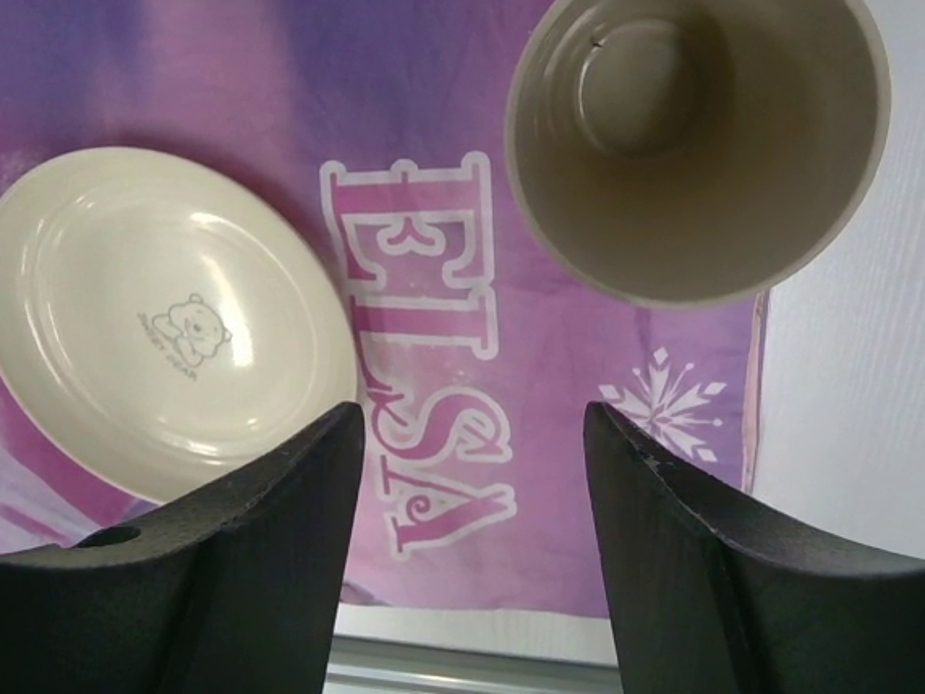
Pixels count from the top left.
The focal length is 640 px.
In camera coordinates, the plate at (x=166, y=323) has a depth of 33.2 centimetres.
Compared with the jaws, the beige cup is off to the right.
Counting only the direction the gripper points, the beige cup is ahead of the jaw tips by 14.9 centimetres.
